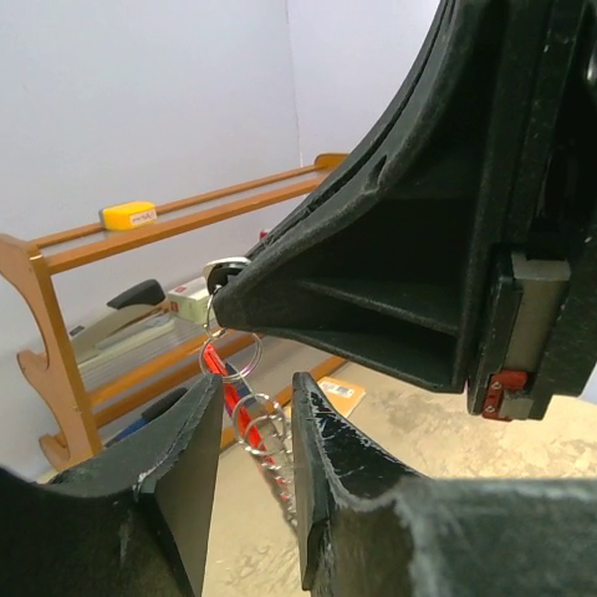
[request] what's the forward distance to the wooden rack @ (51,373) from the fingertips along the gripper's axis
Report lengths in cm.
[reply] about 17.7cm
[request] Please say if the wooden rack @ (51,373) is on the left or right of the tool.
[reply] left
